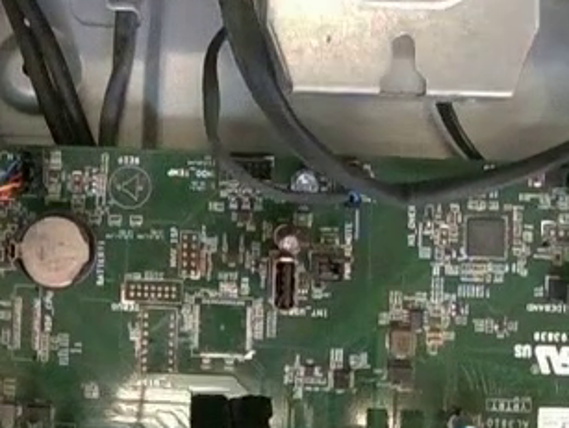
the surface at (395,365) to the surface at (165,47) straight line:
11.6 cm
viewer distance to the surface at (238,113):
22.4 cm
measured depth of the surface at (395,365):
21.9 cm
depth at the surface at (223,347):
21.5 cm
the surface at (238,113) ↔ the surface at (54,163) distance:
5.7 cm
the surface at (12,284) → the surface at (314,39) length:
12.6 cm
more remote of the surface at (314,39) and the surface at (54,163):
The surface at (54,163)
